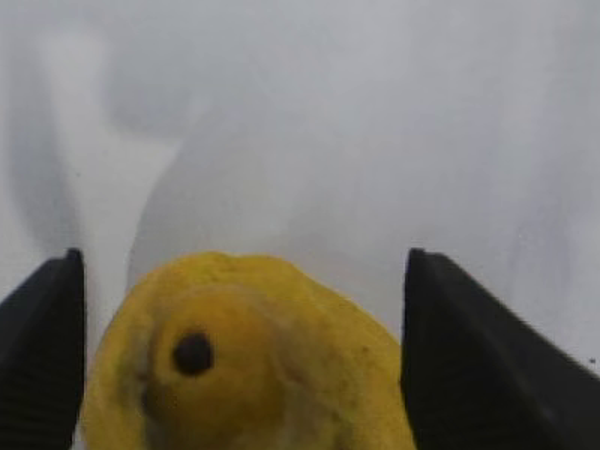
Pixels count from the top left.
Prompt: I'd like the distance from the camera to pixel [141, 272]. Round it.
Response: ~20 centimetres

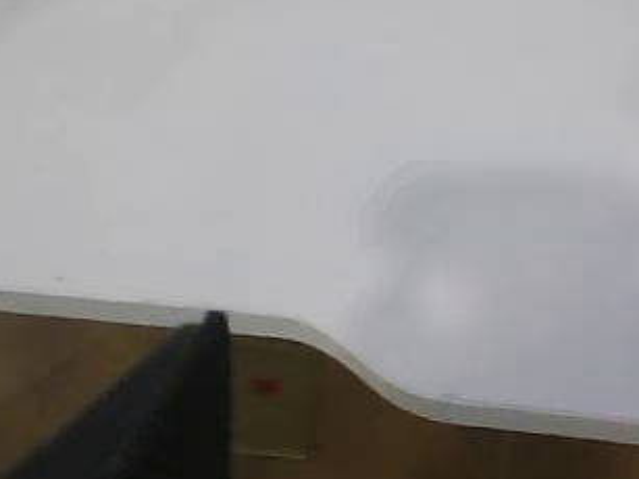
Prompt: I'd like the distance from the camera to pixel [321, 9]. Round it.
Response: ~44 centimetres

